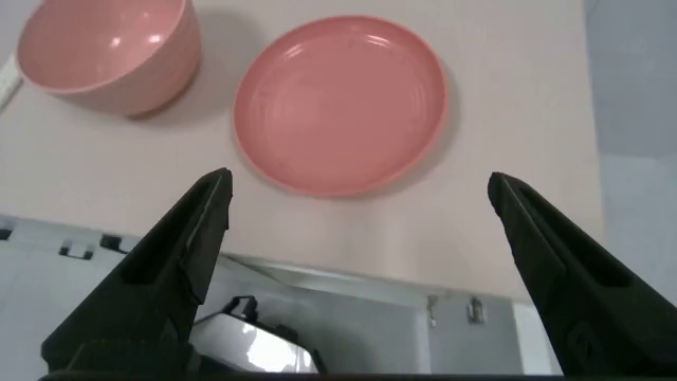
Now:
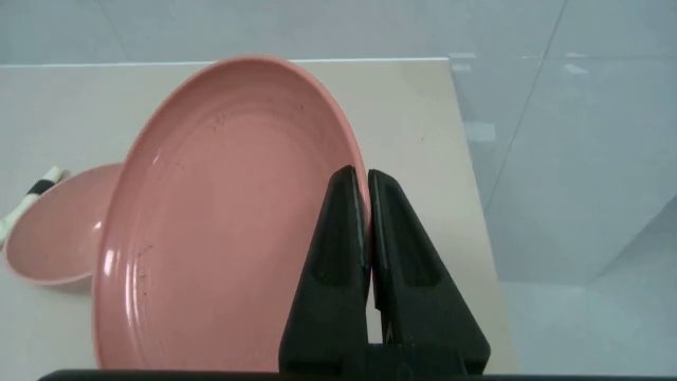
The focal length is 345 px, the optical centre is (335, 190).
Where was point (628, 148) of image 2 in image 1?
out of view
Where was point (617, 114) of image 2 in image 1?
out of view
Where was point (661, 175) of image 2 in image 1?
out of view
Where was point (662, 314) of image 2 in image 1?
out of view
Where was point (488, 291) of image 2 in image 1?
[571, 118]
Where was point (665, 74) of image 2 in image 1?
out of view
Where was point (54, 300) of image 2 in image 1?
[87, 124]
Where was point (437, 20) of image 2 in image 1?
out of view
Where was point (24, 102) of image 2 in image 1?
out of view
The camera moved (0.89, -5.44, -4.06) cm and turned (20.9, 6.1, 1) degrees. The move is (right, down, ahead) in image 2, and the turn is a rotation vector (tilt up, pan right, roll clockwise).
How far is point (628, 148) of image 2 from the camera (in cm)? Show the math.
Same point in image 1: out of view, so can't triangulate
Depth ≈ 63.3 cm
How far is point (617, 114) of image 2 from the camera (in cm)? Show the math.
Same point in image 1: out of view, so can't triangulate
Depth ≈ 58.7 cm
